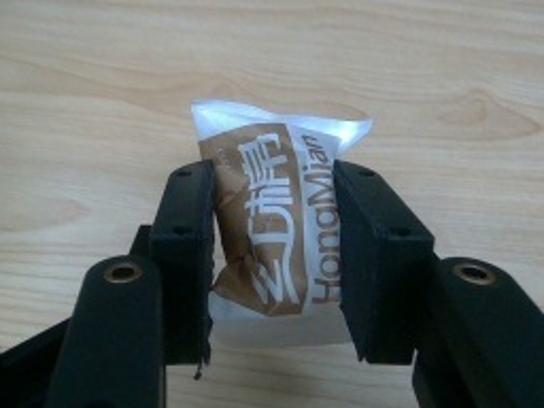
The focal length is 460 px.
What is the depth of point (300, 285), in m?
0.087
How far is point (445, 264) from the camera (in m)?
0.072
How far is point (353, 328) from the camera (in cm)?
8.3
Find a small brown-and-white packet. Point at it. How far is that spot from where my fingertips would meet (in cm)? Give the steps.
Where the fingertips would meet: pixel (261, 207), depth ~ 11.2 cm
Small brown-and-white packet: pixel (273, 151), depth ~ 9.3 cm
Forward = object depth - fingertip depth = 9.3 - 11.2 = -1.9 cm
Right of the fingertips ~ 0.1 cm
Down from the fingertips ~ -1.2 cm
Total distance = sqrt(forward**2 + right**2 + down**2) = sqrt((-1.9)**2 + 0.1**2 + (-1.2)**2) = 2.2 cm
